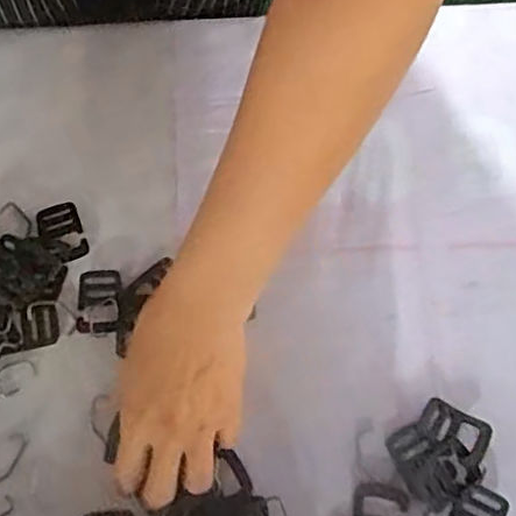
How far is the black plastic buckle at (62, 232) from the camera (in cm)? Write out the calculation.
Edges: (51, 206), (70, 262)
True size ≈ 4.3 cm
Size in pixels = √((70 - 51)² + (262 - 206)²) = 59 px
Focal length ≈ 670 px
Depth = focal length · true size / size in pixels = 670 · 4.3 / 59 = 48.8 cm
